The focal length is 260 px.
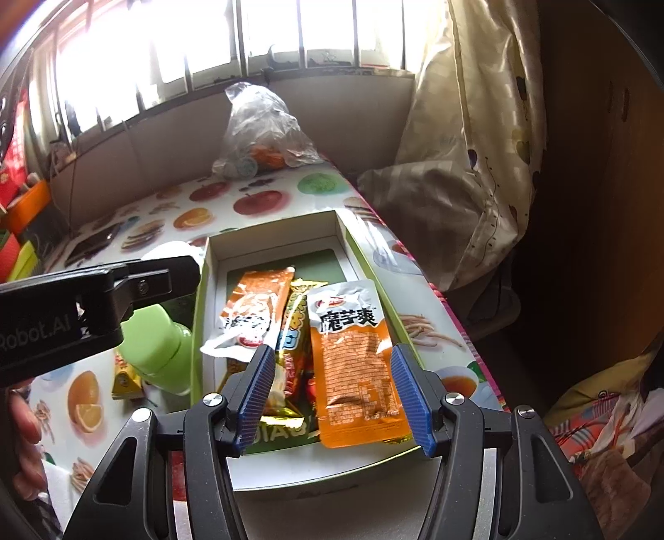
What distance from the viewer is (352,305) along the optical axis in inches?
7.35

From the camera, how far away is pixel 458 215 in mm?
500

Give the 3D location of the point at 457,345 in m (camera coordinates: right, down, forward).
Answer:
(0.104, 0.052, 0.188)

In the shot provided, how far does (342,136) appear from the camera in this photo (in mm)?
587

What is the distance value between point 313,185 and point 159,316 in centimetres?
33.8

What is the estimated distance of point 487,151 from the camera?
40.3cm

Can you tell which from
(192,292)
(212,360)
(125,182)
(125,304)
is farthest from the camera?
(125,182)

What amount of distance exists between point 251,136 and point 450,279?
50.1 cm

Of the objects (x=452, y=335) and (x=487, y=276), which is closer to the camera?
(x=452, y=335)

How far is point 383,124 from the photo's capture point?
0.585m

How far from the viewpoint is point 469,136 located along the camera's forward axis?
0.403 meters

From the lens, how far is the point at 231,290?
0.245 m

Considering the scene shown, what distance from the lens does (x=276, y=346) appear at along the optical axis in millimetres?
173

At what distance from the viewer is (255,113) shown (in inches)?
14.98

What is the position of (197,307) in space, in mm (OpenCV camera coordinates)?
(-109, 20, 187)

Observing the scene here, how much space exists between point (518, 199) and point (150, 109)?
0.883 m

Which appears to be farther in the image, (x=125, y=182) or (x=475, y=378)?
(x=125, y=182)

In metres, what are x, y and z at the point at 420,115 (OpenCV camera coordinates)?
(0.228, -0.428, 0.524)

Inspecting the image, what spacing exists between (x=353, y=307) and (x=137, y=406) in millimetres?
208

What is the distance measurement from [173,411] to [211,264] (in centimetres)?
15.1

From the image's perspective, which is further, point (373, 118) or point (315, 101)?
point (373, 118)

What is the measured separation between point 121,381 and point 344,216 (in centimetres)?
32.0

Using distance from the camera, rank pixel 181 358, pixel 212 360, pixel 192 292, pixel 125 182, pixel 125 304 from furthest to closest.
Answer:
1. pixel 125 182
2. pixel 212 360
3. pixel 181 358
4. pixel 192 292
5. pixel 125 304
